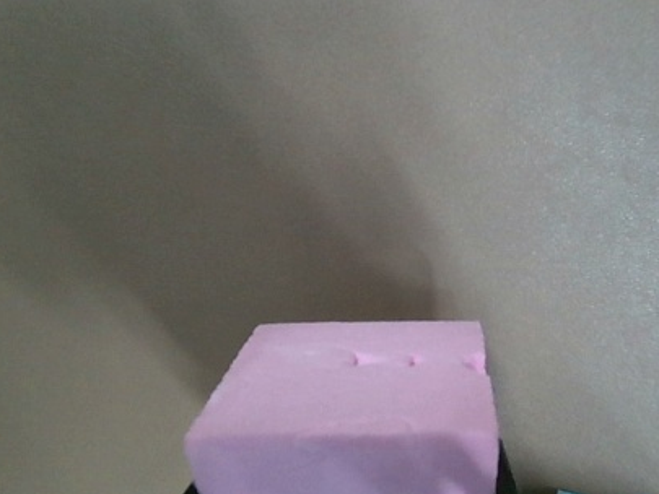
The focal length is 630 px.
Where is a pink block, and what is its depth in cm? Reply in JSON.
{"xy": [342, 447], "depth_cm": 11.9}
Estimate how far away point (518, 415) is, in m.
0.21
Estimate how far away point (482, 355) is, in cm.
15.2
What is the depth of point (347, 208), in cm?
19.4
